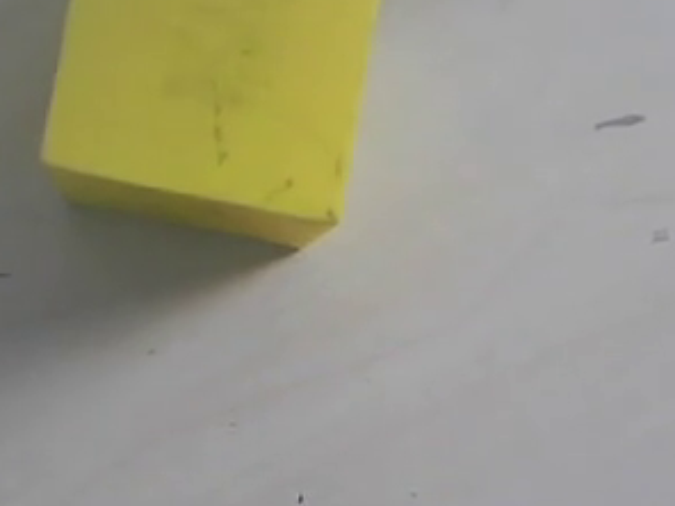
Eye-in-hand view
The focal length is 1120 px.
Q: Am I right that the surface at (53, 292) is closer to the camera than the yellow cube at (217, 58), or not? (Y/N)
A: N
Q: Need the farther of the surface at (286, 185) and the surface at (133, 343) from the camera. Reply in plain English.
A: Of the surface at (286, 185) and the surface at (133, 343), the more distant from the viewpoint is the surface at (133, 343).
Q: camera to the surface at (616, 17) distance pls
I need it in inches. Reply in plain English.
A: The estimated depth of the surface at (616, 17) from the camera is 12.0 inches.
